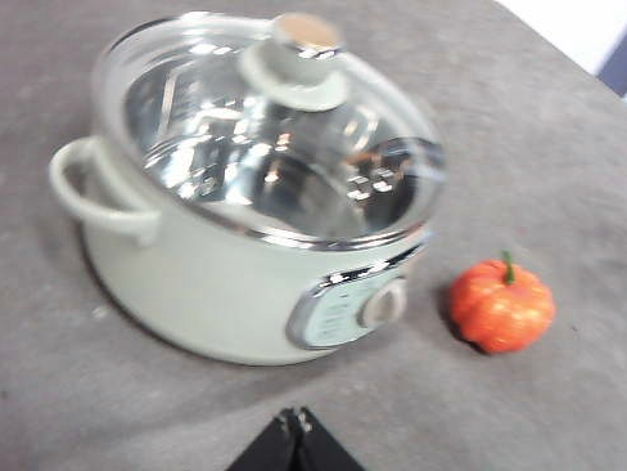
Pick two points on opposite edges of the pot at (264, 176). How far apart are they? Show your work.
Real size ≈ 21.5 cm
Edge pixels: (93, 129), (425, 242)
Size in pixels = √((425 − 93)² + (242 − 129)²) = 351 px
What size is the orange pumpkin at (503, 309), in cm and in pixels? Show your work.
Real size ≈ 8.0 cm
Edge pixels: (465, 271), (534, 340)
Size in pixels = √((534 − 465)² + (340 − 271)²) = 98 px
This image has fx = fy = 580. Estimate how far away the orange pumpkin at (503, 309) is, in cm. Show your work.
Depth = focal length × real size / size in pixels = 580 × 8.0 / 98 = 47.3 cm
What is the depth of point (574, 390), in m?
0.501
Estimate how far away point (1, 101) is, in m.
0.549
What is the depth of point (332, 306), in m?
0.361
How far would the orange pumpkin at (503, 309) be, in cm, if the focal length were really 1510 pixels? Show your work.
Depth = focal length × real size / size in pixels = 1510 × 8.0 / 98 = 123.3 cm
